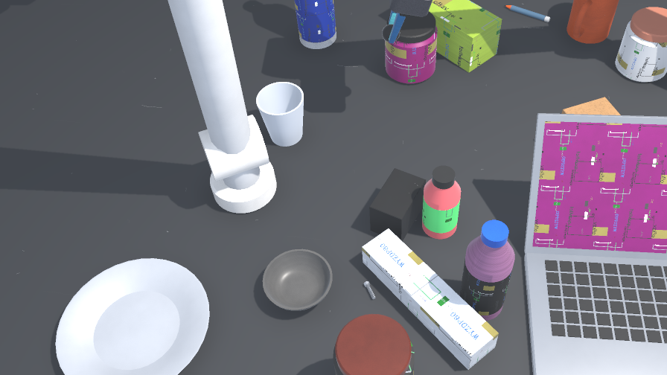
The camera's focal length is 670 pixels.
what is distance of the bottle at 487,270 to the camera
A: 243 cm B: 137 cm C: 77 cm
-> C
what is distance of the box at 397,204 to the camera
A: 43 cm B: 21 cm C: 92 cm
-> C
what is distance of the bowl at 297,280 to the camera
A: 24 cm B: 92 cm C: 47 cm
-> B
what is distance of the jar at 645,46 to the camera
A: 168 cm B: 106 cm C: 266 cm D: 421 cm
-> B
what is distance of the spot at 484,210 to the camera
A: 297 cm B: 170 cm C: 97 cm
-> C
